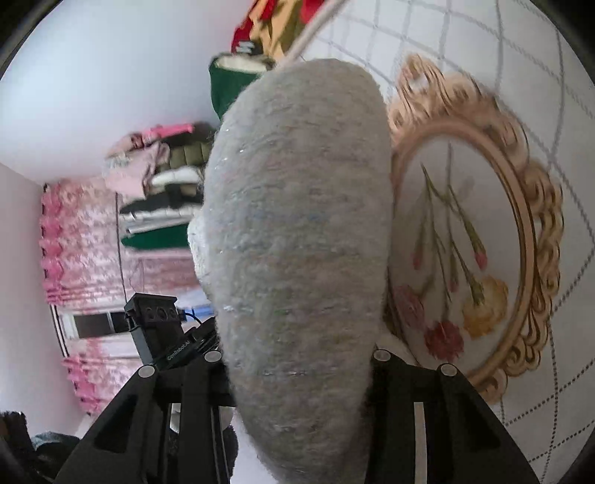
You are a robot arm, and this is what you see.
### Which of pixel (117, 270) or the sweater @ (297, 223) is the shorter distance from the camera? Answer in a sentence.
Pixel (117, 270) and the sweater @ (297, 223) differ in depth, and the closer of them is the sweater @ (297, 223).

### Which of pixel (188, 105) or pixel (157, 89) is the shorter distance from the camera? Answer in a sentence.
Pixel (188, 105) and pixel (157, 89) differ in depth, and the closer of them is pixel (157, 89).

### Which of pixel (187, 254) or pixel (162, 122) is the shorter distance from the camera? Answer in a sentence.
Pixel (187, 254) and pixel (162, 122) differ in depth, and the closer of them is pixel (162, 122).

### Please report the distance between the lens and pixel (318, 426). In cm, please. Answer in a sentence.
Relative to the camera, pixel (318, 426) sits at a depth of 6.2 cm.

